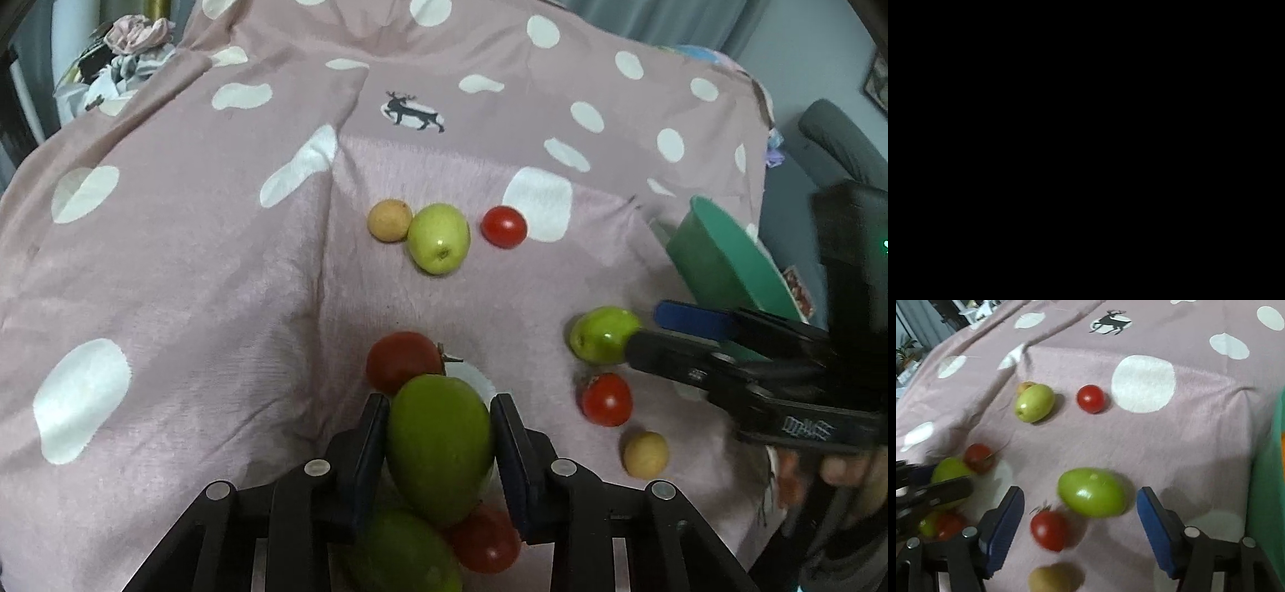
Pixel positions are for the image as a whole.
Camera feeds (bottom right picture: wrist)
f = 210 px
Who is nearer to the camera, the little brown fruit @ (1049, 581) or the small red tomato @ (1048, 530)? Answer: The little brown fruit.
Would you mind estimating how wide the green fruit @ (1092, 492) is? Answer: ~3.4 centimetres.
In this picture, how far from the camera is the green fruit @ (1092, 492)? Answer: ~13.4 centimetres.
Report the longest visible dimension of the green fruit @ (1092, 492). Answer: ~4.9 centimetres.
